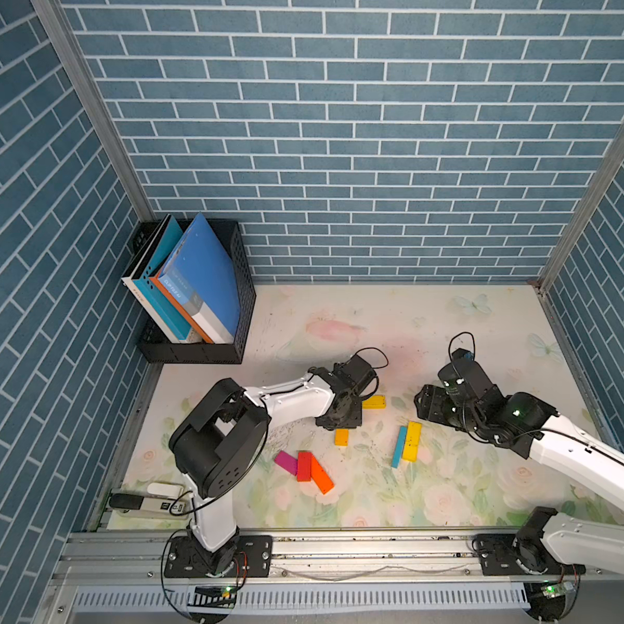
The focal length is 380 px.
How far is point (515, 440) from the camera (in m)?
0.541
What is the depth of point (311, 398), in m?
0.616
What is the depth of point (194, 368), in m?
1.033
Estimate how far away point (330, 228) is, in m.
1.114
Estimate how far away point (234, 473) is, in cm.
50.1
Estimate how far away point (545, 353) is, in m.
1.079
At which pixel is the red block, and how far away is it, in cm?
(304, 468), 84.3 cm
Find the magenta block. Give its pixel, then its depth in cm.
(282, 459), 87.2 cm
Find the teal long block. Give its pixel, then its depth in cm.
(401, 440), 88.2 cm
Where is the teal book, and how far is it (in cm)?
(138, 277), 81.4 cm
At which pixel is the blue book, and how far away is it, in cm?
(202, 267), 97.9 cm
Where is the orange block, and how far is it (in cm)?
(320, 477), 85.1 cm
